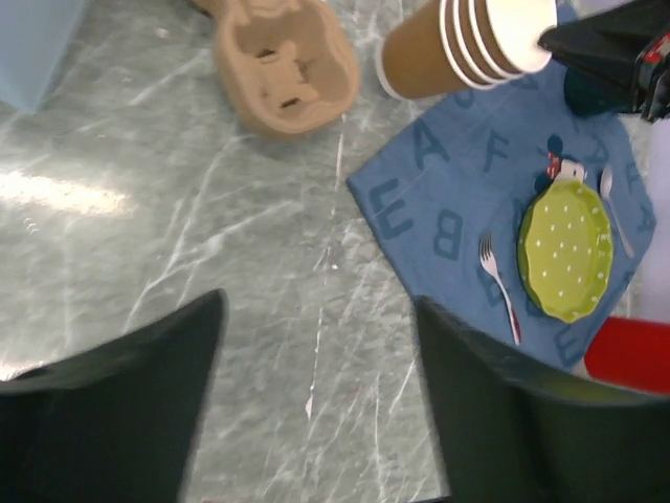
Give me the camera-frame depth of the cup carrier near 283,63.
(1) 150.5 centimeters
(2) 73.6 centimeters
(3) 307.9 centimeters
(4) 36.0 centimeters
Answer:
4
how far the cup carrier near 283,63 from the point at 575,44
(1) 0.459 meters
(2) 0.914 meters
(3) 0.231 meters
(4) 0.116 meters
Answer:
3
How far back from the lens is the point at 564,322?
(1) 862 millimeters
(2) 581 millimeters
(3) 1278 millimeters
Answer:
2
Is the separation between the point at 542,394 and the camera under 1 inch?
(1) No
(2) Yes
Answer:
1
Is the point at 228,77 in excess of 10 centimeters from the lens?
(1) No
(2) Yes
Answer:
2
